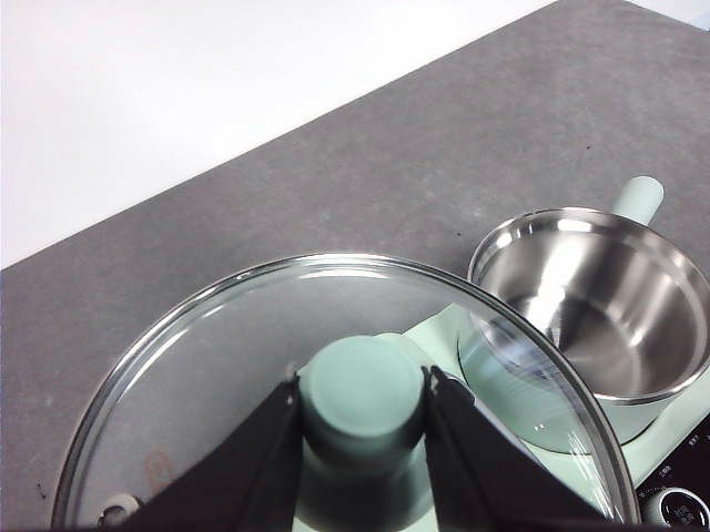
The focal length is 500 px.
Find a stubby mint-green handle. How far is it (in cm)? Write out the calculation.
Location: (635, 200)
Edges: (623, 190), (658, 208)
Span in pixels = √((658 - 623)² + (208 - 190)²) = 39 px
Actual span ≈ 3.2 cm
Depth = focal length · actual span / span in pixels = 500 · 3.2 / 39 = 41.0 cm
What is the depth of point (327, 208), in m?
0.600
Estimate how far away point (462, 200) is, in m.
0.594
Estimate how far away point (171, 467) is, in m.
0.146
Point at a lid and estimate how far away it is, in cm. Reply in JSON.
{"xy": [223, 366], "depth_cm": 16.6}
